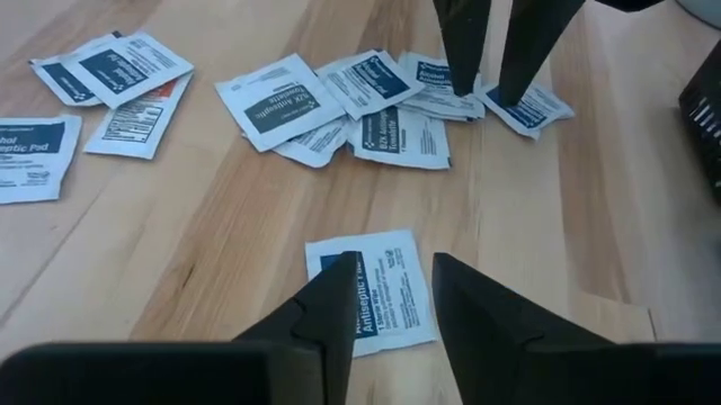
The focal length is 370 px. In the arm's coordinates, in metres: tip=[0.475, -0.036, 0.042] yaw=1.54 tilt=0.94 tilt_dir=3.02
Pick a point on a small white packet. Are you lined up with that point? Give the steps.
Small white packet: at (394, 324)
Where the gripper would land if lowered vertically: (370, 313)
Offset right in the image ≈ 0.010 m
Offset up in the image ≈ -0.004 m
Image right, in the arm's axes = (cos(yaw), sin(yaw)) = (cos(1.54), sin(1.54)) = (0.031, 1.000)
Image up, in the arm's axes = (-sin(yaw), cos(yaw)) = (-1.000, 0.031)
Move = offset right × image right + offset up × image up = 0.010 × (0.031, 1.000) + (-0.004) × (-1.000, 0.031) = (0.004, 0.010) m
New position = tip + move = (0.475, -0.036) + (0.004, 0.010) = (0.479, -0.026) m
Distance to move = √(0.004² + 0.010²) = 0.011 m
Lined up (within 0.02 m)? 0.011 < 0.02, so yes
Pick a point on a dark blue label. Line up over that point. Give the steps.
Dark blue label: at (108, 66)
Where the gripper would land if lowered vertically: (370, 313)
Offset right in the image ≈ -0.146 m
Offset up in the image ≈ 0.129 m
Image right, in the arm's axes = (cos(yaw), sin(yaw)) = (cos(1.54), sin(1.54)) = (0.031, 1.000)
Image up, in the arm's axes = (-sin(yaw), cos(yaw)) = (-1.000, 0.031)
Move = offset right × image right + offset up × image up = -0.146 × (0.031, 1.000) + 0.129 × (-1.000, 0.031) = (-0.134, -0.142) m
New position = tip + move = (0.475, -0.036) + (-0.134, -0.142) = (0.341, -0.178) m
Distance to move = √((-0.134)² + (-0.142)²) = 0.195 m
Lined up before the move (within 0.02 m)? 0.195 ≥ 0.02, so no
